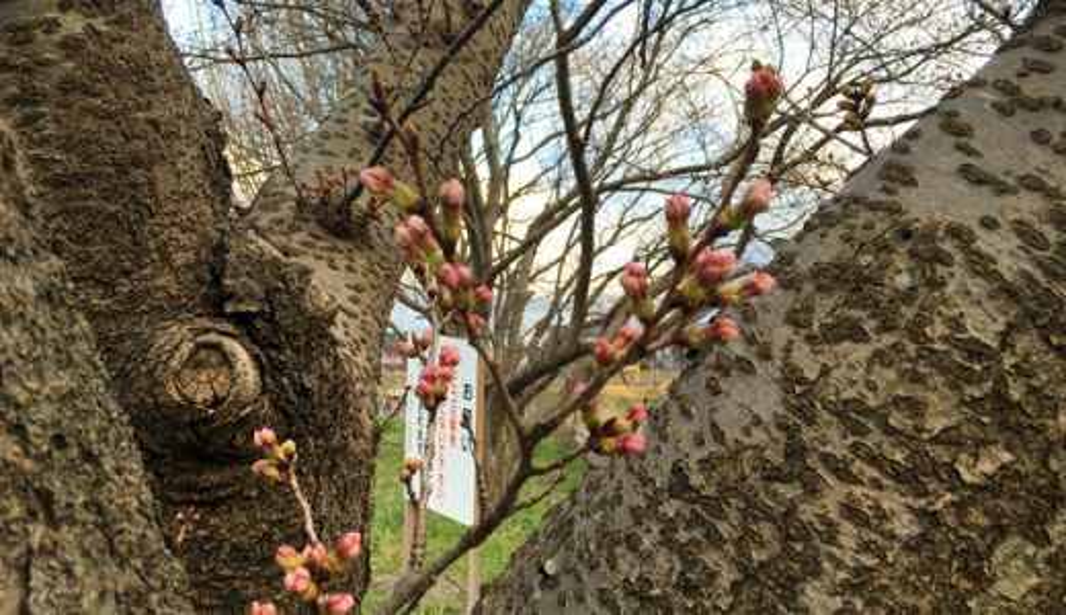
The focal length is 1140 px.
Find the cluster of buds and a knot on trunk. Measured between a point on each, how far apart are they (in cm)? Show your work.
Cluster of buds: at (695, 277), depth ≈ 44.1 cm
Knot on trunk: at (206, 378), depth ≈ 67.8 cm
Gap across the image ≈ 26.2 cm
Depth gap = 67.8 − 44.1 = 23.7 cm
Distance = √(gap across the image² + depth gap²) = √(26.2² + 23.7²) = 35.3 cm
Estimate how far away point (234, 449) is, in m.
0.695
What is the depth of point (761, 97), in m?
0.425
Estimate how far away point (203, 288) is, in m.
0.738
